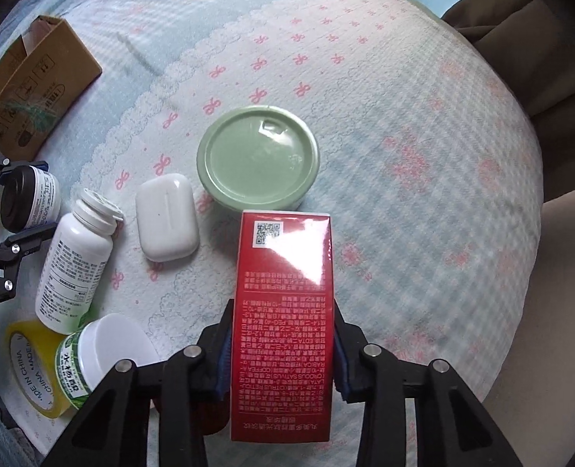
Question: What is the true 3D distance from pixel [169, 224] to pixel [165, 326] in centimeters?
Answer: ~7.4 cm

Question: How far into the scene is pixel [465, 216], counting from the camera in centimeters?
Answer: ~17.2 cm

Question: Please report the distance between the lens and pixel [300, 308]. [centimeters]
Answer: ~8.7 cm

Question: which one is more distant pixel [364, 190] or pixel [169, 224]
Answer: Pixel [364, 190]

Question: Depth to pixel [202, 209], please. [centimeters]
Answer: ~15.6 cm

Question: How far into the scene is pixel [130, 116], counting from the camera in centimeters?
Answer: ~15.8 cm

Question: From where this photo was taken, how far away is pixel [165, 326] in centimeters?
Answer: ~14.4 cm

